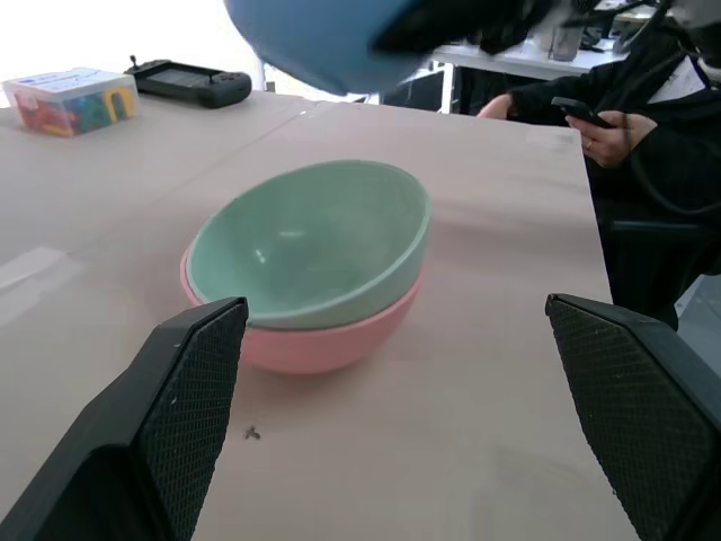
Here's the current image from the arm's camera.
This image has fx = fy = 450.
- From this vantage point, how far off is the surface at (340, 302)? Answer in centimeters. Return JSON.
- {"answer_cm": 18.5}
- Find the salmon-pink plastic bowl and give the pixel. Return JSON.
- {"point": [326, 344]}
